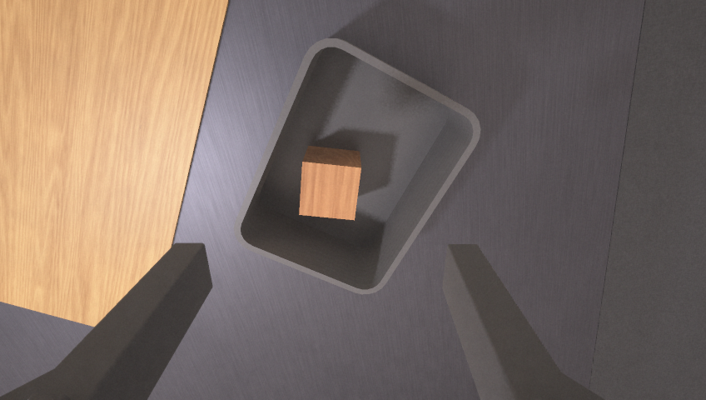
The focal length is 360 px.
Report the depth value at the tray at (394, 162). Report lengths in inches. 8.9 inches
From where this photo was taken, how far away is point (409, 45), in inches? 8.0 inches
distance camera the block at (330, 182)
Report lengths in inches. 7.8 inches
